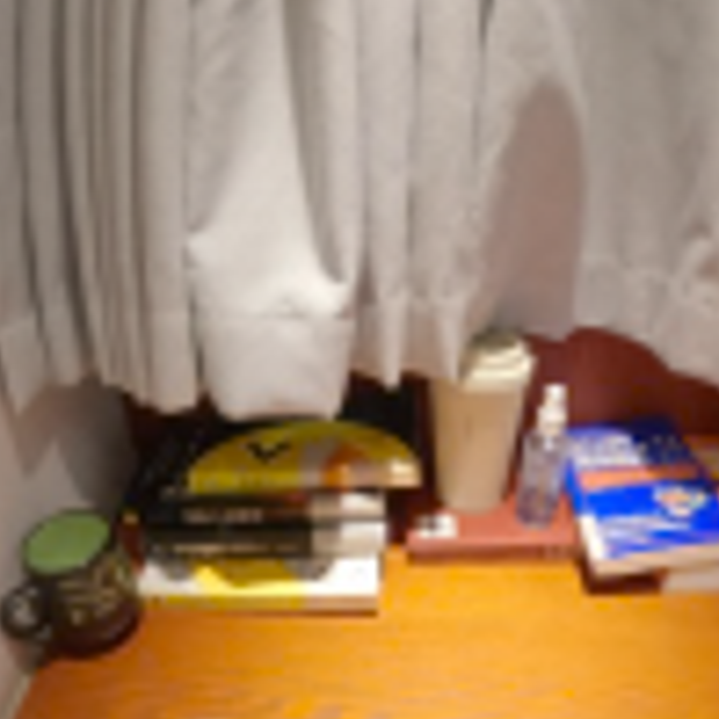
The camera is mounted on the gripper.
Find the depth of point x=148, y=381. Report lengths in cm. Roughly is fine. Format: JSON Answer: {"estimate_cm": 43}
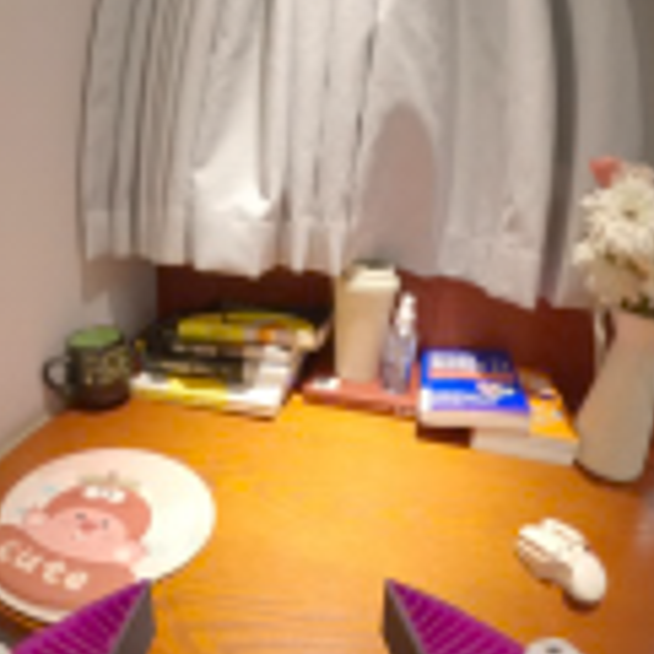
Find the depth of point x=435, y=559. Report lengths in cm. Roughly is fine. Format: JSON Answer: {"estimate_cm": 38}
